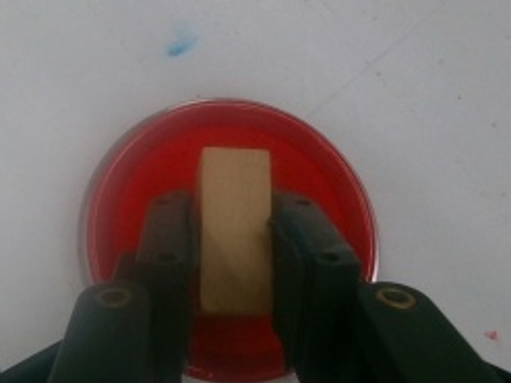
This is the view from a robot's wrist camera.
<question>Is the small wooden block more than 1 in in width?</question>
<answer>no</answer>
